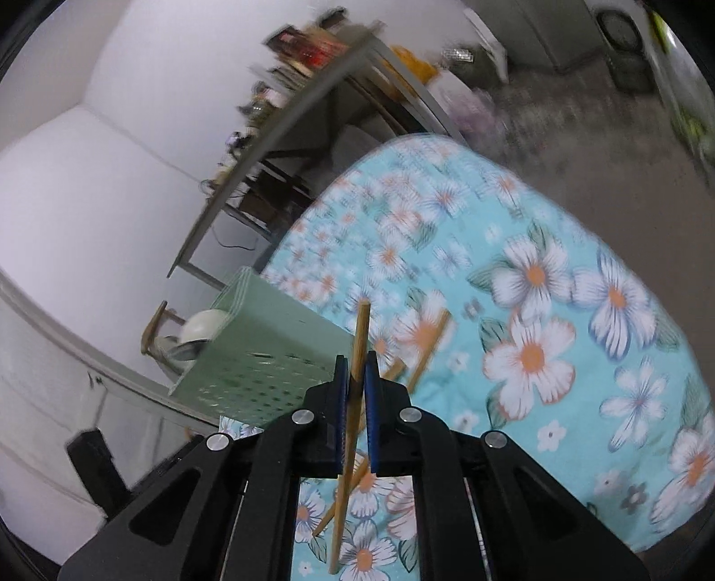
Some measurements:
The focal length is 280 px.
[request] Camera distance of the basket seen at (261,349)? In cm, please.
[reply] 19.8
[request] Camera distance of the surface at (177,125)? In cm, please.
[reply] 159.2
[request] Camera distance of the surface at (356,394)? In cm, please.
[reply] 10.6
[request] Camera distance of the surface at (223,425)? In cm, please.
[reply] 39.8
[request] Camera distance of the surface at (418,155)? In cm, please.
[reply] 39.2
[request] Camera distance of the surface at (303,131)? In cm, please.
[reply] 151.1
